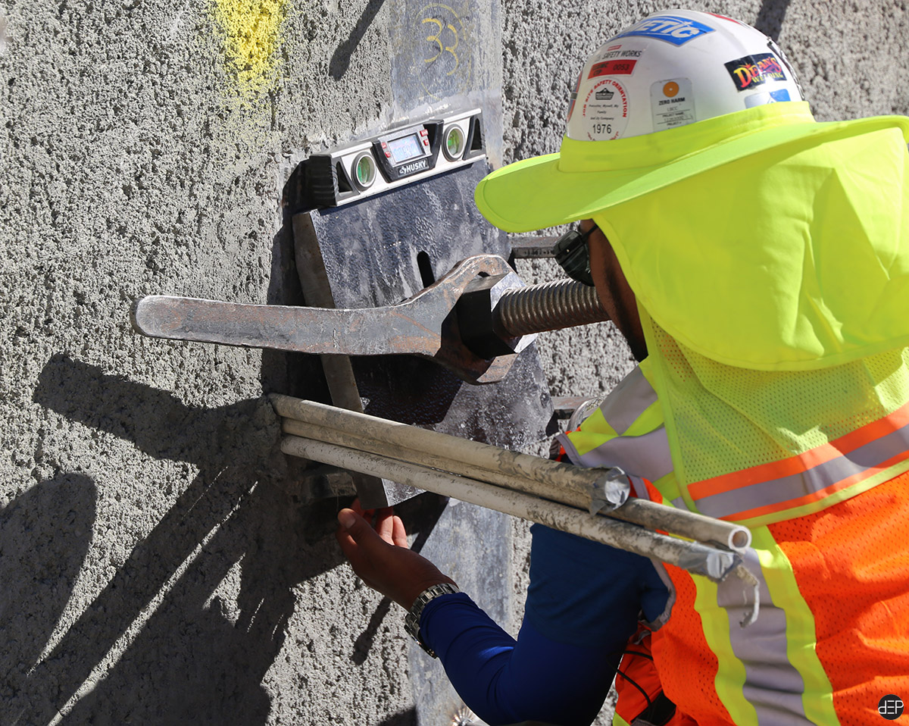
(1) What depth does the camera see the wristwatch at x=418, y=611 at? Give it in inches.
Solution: ~63.2 in
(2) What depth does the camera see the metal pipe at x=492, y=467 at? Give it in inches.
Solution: ~55.4 in
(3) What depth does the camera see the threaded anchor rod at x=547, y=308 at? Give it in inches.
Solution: ~64.8 in
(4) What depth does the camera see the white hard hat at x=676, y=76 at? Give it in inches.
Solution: ~54.2 in
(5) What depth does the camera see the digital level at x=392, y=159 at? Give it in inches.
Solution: ~67.6 in
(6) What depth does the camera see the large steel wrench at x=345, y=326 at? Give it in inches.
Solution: ~61.4 in
